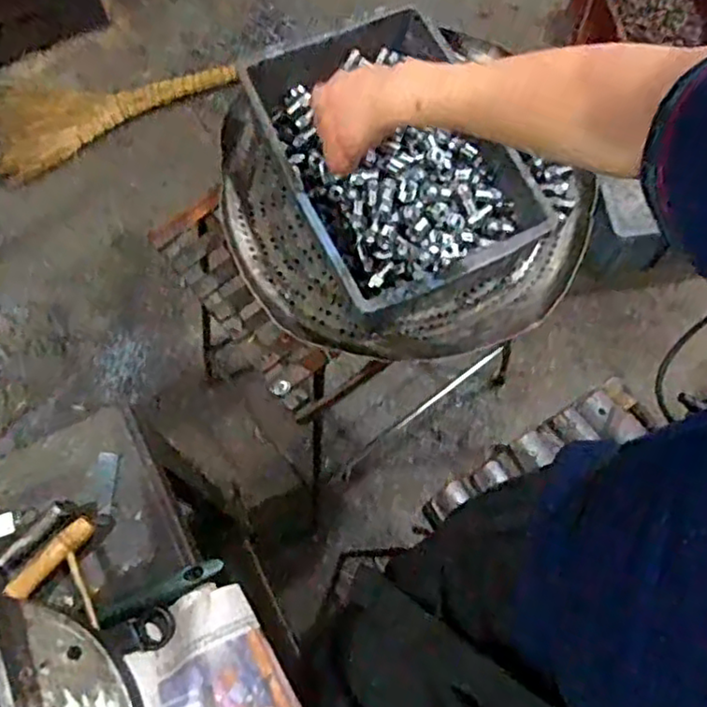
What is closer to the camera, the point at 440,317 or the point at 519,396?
the point at 440,317

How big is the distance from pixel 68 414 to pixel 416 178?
1.002m

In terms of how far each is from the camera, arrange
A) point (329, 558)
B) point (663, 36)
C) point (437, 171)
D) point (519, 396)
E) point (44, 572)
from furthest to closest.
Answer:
point (663, 36)
point (519, 396)
point (329, 558)
point (437, 171)
point (44, 572)

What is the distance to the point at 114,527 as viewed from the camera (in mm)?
548

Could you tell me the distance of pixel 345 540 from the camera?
120.5 cm

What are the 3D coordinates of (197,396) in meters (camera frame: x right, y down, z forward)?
(-0.302, 0.085, 1.303)

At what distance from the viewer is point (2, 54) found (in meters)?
1.540

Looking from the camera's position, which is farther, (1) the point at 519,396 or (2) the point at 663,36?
(2) the point at 663,36

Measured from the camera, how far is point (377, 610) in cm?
52.0

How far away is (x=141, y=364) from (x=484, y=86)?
1078mm

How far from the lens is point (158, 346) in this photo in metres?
1.414

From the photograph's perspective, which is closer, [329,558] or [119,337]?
[329,558]

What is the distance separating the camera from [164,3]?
1705 mm

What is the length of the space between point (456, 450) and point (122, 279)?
79.1 cm

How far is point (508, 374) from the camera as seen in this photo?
1.326 m

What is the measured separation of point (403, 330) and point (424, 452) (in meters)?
0.660

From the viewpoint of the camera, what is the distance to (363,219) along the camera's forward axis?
64.4 centimetres

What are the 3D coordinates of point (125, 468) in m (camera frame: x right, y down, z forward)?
(-0.192, 0.097, 0.563)

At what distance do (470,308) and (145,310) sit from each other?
3.131 feet

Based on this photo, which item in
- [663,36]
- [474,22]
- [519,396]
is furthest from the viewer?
[474,22]

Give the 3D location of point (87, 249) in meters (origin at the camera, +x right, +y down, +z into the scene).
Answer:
(-0.566, -0.221, 1.438)

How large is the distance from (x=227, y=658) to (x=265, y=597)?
562mm

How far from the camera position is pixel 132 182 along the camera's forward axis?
5.011ft
